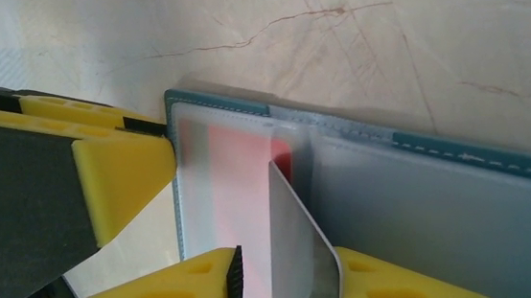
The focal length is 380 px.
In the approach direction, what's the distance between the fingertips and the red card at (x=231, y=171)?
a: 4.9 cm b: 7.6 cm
a
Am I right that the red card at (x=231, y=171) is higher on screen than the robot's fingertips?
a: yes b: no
a
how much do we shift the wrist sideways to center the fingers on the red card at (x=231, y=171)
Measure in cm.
left 1.7 cm
